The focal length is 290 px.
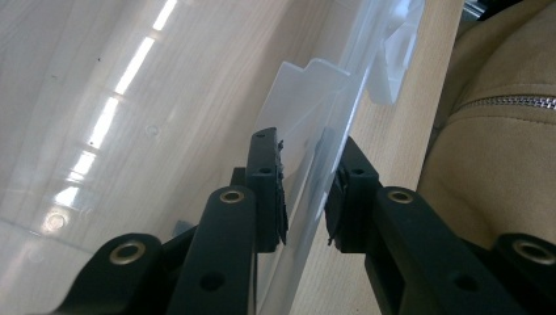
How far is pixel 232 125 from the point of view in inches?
6.87

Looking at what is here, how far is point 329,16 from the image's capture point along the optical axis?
7.99 inches

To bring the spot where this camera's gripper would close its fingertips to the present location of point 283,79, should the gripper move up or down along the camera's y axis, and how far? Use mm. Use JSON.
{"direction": "up", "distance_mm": 20}

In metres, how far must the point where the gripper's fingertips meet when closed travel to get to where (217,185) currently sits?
0.074

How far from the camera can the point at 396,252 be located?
6.1cm

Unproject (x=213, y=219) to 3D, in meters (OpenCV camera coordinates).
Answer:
(-0.015, 0.014, 0.065)

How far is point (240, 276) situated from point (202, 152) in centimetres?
12.6

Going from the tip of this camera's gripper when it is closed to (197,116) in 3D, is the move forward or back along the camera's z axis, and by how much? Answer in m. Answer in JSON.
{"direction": "forward", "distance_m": 0.063}

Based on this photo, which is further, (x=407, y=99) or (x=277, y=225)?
(x=407, y=99)

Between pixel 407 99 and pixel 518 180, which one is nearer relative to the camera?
pixel 518 180

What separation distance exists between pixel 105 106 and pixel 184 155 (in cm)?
5.2

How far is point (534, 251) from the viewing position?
2.38 inches

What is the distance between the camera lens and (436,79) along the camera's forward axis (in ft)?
0.698

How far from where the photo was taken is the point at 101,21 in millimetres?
169

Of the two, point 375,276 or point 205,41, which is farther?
point 205,41

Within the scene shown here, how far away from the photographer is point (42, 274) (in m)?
0.142

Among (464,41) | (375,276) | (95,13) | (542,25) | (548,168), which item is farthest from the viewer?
(464,41)

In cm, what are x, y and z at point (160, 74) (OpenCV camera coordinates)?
(-7.1, -5.0, 17.1)

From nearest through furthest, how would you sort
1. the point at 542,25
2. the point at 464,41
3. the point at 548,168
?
the point at 548,168 < the point at 542,25 < the point at 464,41

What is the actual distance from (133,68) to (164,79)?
1.9 cm

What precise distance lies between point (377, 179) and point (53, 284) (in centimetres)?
16.4

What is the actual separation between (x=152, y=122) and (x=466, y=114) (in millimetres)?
201

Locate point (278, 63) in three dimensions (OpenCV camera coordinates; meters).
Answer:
(0.000, -0.062, 0.188)

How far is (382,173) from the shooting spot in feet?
0.622

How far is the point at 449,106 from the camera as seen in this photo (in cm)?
23.2

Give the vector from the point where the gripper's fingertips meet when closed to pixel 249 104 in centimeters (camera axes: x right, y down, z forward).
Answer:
(-2.2, -2.9, 7.2)

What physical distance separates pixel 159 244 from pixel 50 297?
12.9 cm
